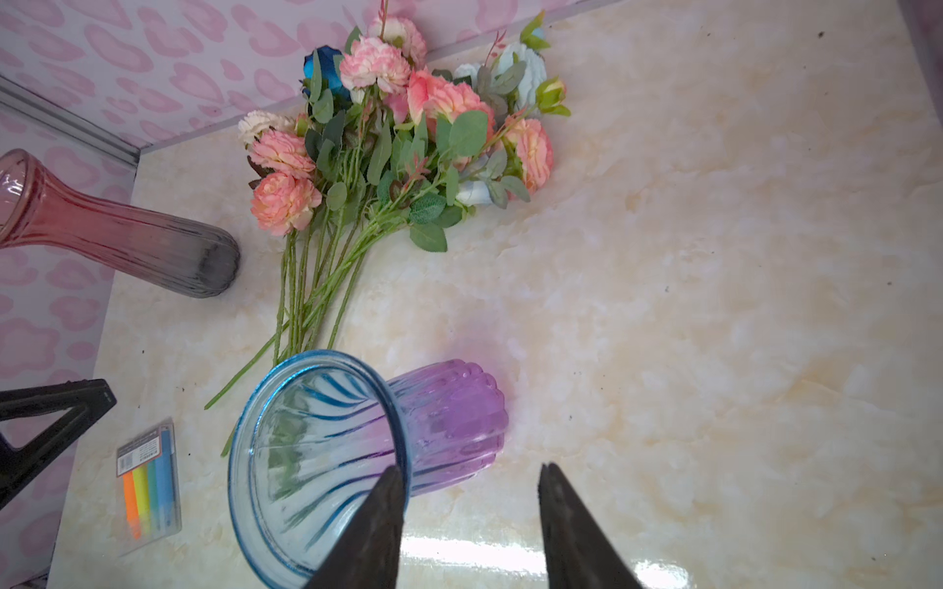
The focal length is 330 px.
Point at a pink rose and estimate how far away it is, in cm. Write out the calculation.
Pixel: (286, 197)
Edge pixels: (268, 230), (297, 178)
Size in the image = √((297 - 268)² + (230 - 178)²) = 60 px
Physical size ≈ 7.0 cm
Depth = focal length × physical size / size in the image = 330 × 7.0 / 60 = 38.5 cm
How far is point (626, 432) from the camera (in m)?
0.304
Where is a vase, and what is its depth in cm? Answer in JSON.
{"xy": [181, 254], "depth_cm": 43.2}
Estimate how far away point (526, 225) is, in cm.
37.2
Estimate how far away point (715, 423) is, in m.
0.285
